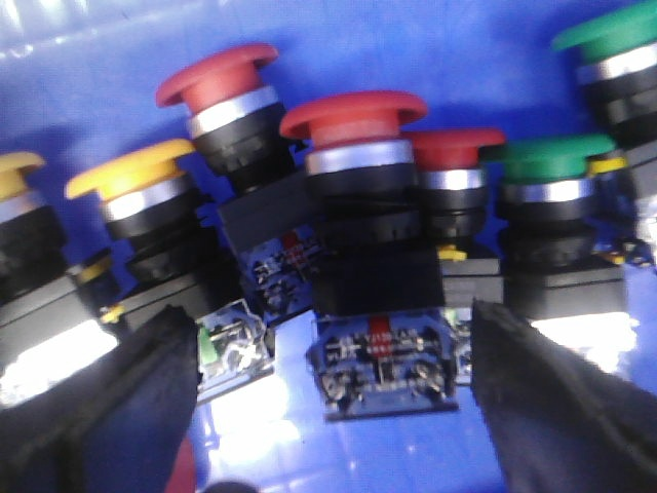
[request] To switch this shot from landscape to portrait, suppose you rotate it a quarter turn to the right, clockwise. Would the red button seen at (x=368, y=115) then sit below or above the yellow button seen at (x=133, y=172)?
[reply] below
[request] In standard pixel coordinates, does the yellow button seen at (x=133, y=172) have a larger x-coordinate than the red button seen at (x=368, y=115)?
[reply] no
